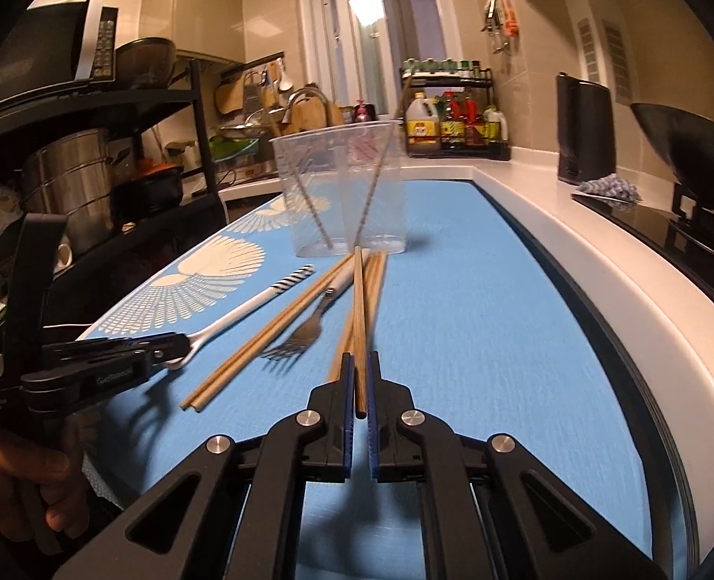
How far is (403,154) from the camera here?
116.6cm

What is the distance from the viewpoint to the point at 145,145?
0.810 metres

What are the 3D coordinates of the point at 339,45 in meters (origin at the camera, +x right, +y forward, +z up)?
(-0.091, 1.083, 1.241)

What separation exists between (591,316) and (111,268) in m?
0.900

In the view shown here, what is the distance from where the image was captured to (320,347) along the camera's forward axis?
198 millimetres

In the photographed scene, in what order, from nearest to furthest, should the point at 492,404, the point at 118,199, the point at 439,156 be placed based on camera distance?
the point at 492,404 → the point at 118,199 → the point at 439,156

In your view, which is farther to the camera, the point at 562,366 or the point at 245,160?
the point at 245,160

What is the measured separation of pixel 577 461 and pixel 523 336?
104mm

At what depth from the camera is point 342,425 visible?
79 mm

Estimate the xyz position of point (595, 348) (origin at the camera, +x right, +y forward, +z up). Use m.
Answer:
(0.169, 0.151, -0.042)

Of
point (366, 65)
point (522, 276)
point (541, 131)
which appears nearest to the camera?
point (522, 276)

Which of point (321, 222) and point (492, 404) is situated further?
point (321, 222)

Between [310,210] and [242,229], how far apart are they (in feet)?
0.708

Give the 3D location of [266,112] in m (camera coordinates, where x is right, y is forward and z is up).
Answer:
(-0.447, 1.186, 0.873)

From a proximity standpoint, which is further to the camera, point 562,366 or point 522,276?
point 522,276

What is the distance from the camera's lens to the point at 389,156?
289 millimetres

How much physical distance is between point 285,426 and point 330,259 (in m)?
0.284

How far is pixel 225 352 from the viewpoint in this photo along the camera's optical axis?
205 mm

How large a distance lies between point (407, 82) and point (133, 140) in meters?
1.121

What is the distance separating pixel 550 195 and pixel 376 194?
10.91 inches

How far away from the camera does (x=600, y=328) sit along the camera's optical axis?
0.509ft

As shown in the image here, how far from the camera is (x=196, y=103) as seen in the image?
26.79 inches

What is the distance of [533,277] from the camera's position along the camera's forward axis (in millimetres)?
248
